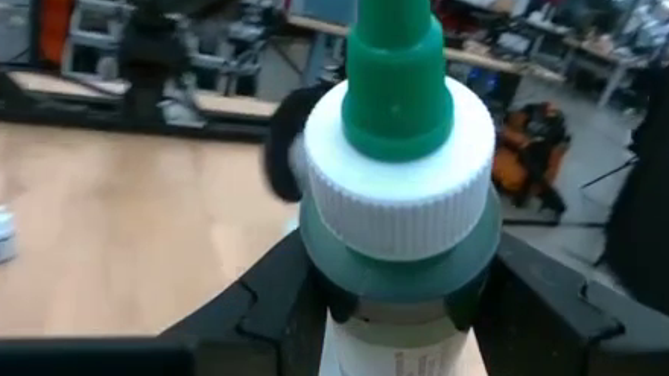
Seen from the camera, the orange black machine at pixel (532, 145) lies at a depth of 288.4 cm.
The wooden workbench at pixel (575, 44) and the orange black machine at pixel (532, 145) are 326.4 cm apart.
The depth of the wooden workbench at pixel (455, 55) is 275.4 cm.
